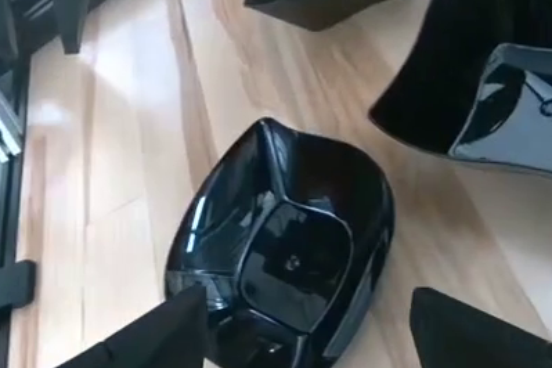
Is the glossy bowl located at (284, 213) more than 11 cm in width?
Answer: No.
Where along the depth axis is the glossy bowl located at (284, 213), counting from the camera? A rough figure will do.
Answer: 16 cm.
